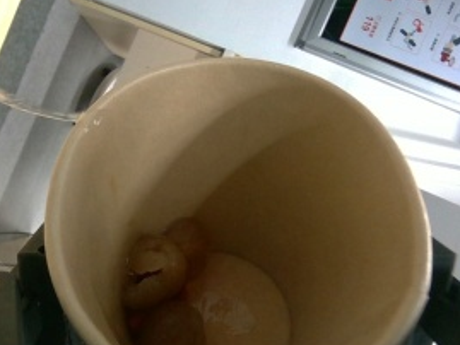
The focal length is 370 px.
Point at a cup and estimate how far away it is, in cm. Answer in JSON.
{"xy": [230, 140], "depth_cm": 11.2}
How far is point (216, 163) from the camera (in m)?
0.122
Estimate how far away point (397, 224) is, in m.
0.075
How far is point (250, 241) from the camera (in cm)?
14.8
